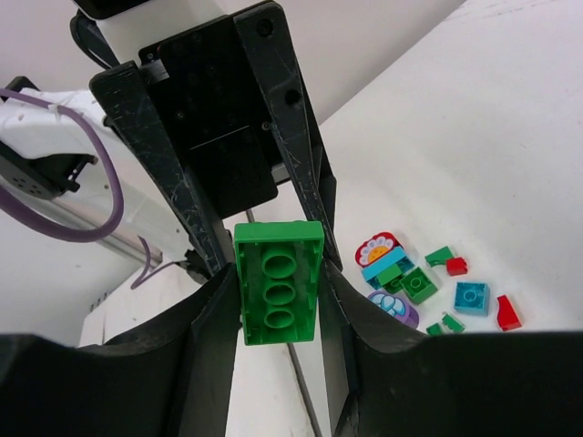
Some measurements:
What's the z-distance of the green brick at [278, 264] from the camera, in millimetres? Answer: About 137 millimetres
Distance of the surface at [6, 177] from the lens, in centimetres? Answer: About 43.0 centimetres
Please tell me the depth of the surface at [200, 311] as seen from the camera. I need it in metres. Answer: About 0.091 metres
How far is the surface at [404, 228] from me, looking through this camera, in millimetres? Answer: About 527 millimetres
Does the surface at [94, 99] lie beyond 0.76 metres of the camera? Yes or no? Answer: No
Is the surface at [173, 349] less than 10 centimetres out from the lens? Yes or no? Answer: Yes
